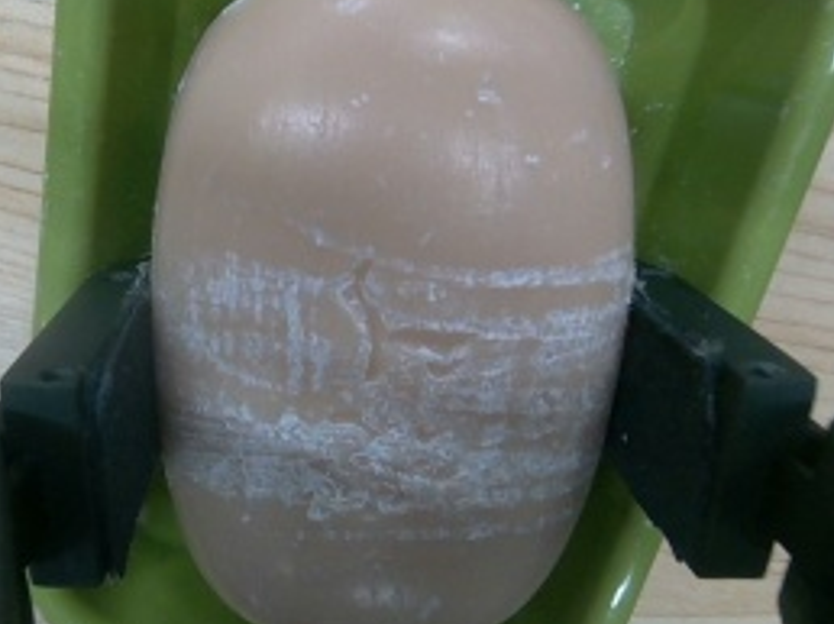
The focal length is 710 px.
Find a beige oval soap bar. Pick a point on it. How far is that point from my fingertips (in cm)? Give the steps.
Where the fingertips would meet: pixel (390, 325), depth ≈ 11.2 cm
Beige oval soap bar: pixel (395, 286), depth ≈ 7.1 cm
Ahead = object depth - fingertip depth = 7.1 - 11.2 = -4.1 cm
Right of the fingertips ≈ -0.3 cm
Down from the fingertips ≈ -0.6 cm
Straight-line distance = √(ahead² + right² + down²) = √((-4.1)² + (-0.3)² + (-0.6)²) = 4.2 cm
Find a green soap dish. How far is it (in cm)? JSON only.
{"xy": [767, 105], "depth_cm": 8.7}
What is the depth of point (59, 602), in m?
0.101
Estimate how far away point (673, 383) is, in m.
0.077
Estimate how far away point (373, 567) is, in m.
0.078
